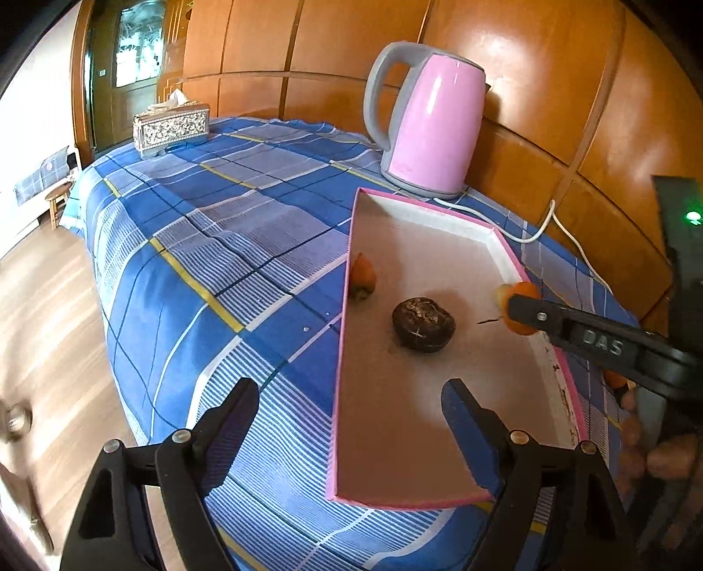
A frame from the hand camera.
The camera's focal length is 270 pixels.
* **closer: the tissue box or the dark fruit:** the dark fruit
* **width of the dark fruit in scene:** 4 cm
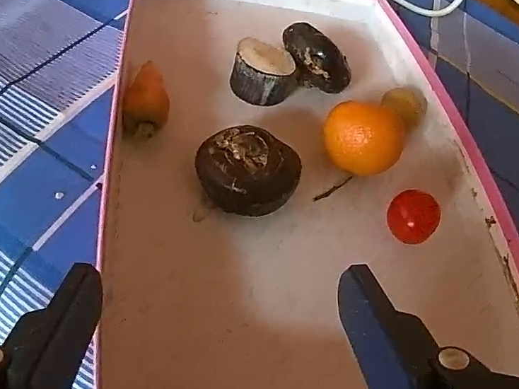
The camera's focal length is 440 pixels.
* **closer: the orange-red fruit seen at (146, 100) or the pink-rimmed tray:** the pink-rimmed tray
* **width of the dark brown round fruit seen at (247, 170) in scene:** 4 cm
